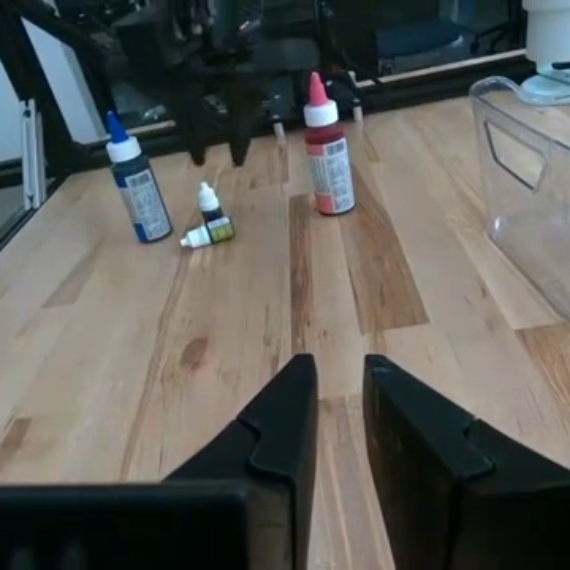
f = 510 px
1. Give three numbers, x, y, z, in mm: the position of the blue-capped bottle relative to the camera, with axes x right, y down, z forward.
-142, -109, 454
